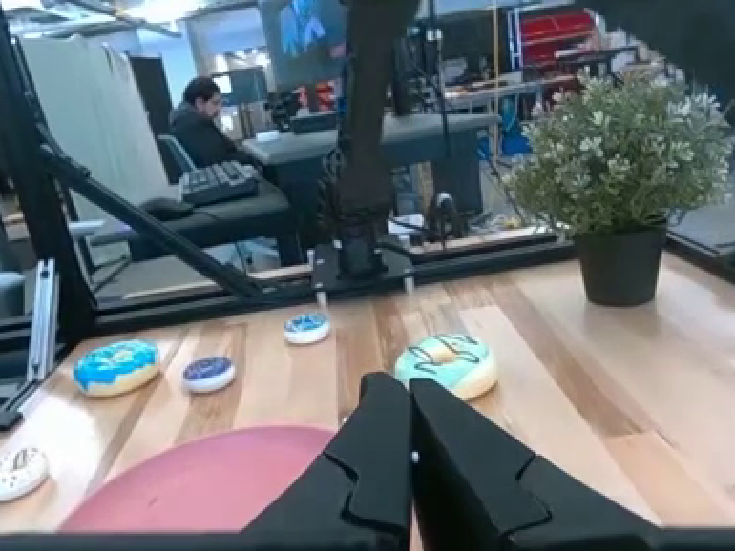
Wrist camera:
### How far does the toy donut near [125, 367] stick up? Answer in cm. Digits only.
2.8

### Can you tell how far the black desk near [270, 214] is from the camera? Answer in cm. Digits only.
111.3

